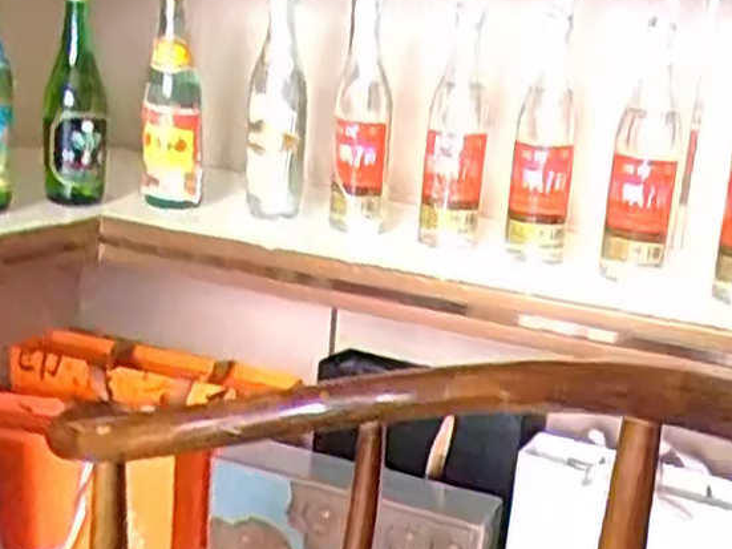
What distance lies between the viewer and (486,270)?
1.134m

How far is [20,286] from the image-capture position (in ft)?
5.261

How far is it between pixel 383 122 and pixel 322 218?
13.1cm

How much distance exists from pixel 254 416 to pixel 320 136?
519 millimetres

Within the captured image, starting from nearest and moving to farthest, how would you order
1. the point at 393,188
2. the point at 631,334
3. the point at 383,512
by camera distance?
the point at 631,334, the point at 383,512, the point at 393,188

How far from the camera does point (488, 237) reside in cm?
111.5

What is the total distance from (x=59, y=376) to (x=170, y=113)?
1.719 feet

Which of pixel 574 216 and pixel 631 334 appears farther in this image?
pixel 574 216

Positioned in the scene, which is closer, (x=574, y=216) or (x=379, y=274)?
(x=379, y=274)

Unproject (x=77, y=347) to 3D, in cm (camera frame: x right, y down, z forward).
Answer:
(-42.7, 10.9, 156.3)

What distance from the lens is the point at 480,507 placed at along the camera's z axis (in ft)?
4.136

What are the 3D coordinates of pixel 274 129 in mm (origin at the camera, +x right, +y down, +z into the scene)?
(-104, -166, 1188)

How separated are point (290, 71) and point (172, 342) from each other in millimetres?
586

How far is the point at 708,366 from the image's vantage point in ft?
3.053

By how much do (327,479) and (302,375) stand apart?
1.031 ft

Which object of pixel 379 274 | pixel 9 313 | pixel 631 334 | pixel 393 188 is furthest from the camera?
pixel 9 313

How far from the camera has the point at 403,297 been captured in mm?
1053

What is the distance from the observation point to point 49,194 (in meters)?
1.239

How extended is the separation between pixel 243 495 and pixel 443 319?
411 millimetres

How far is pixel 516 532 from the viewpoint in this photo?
1.196m

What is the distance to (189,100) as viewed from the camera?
4.038 ft

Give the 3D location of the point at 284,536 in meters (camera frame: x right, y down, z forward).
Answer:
(-0.099, 0.321, 1.263)
